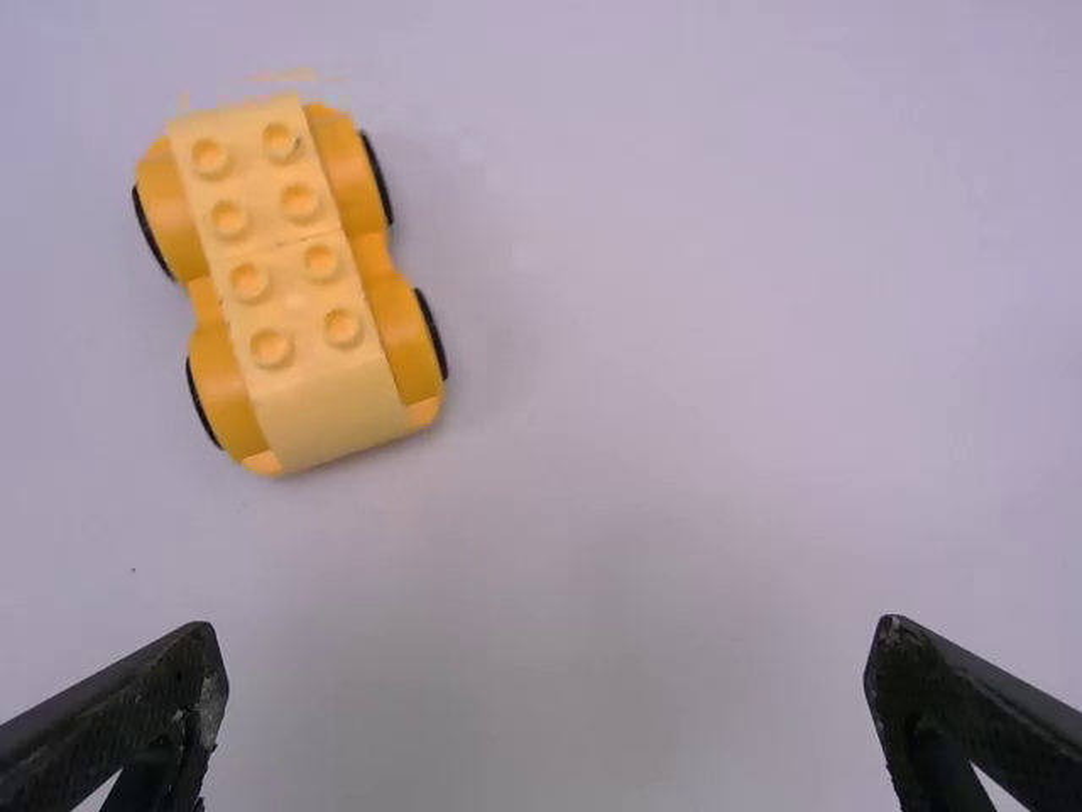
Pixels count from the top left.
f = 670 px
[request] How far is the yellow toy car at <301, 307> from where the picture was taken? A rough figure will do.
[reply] 0.15 m
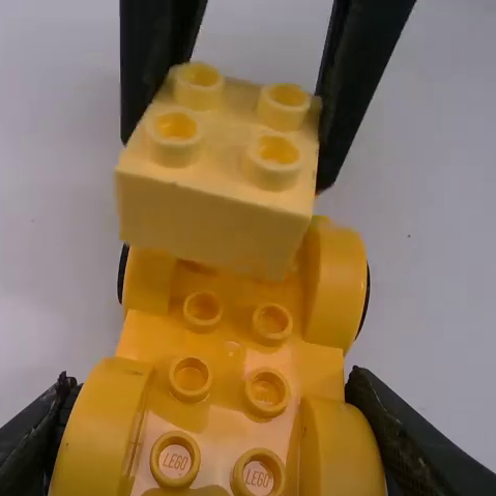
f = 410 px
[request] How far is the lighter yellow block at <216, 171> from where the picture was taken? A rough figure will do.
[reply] 0.07 m
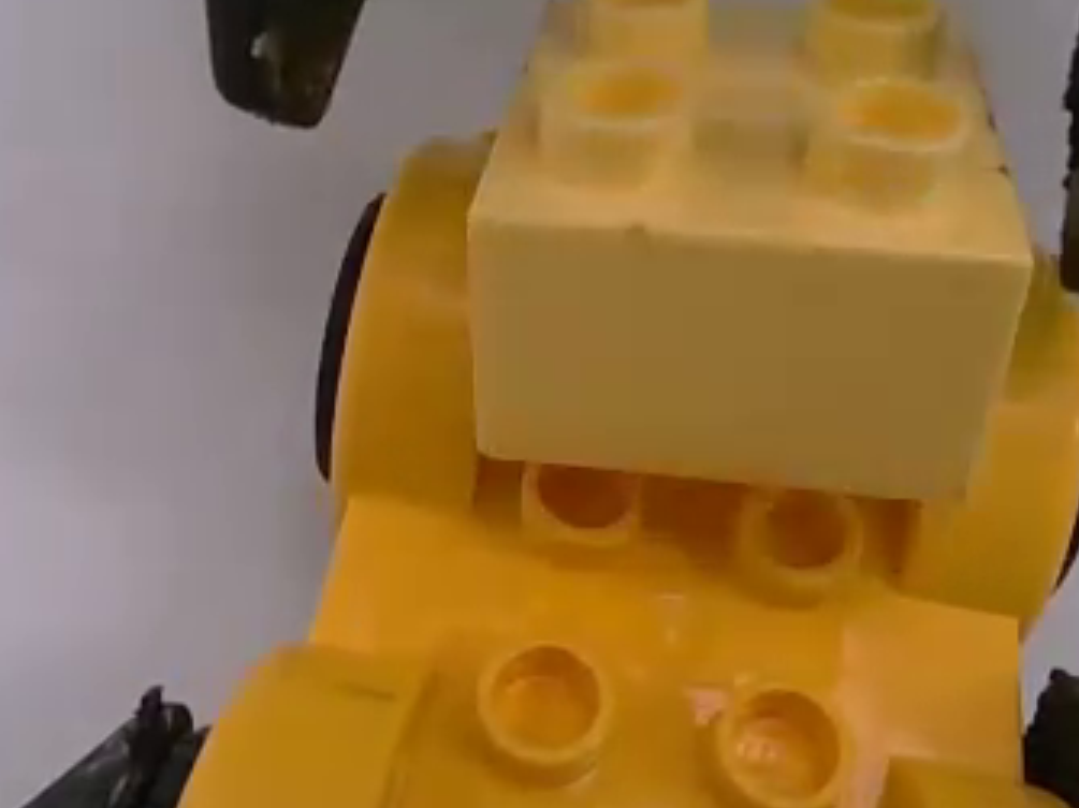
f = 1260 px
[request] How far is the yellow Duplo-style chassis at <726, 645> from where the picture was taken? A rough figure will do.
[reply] 0.09 m
